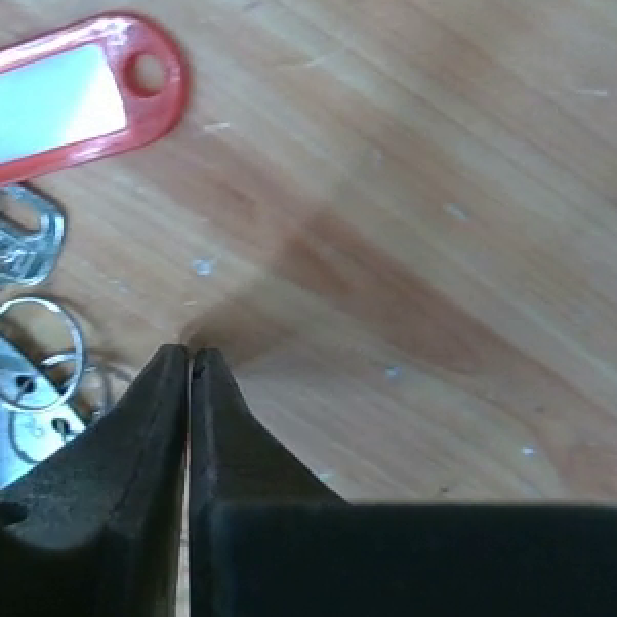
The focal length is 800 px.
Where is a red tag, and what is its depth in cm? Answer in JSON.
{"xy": [50, 97], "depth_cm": 13.2}
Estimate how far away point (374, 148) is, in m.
0.128
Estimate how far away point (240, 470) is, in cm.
8.8
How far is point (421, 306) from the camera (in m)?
0.139
